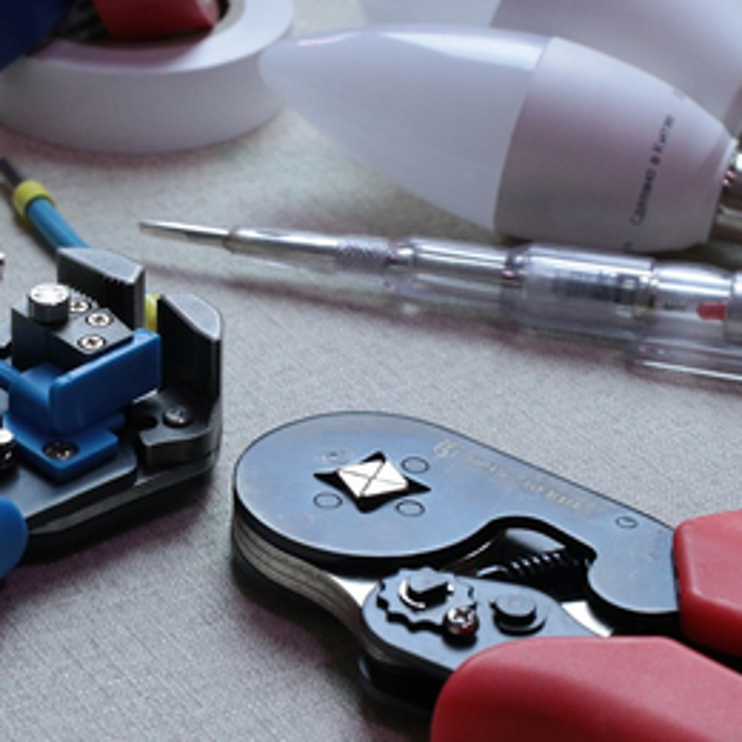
The camera sees the white tape roll near <152, 78> at a depth of 0.418 m.
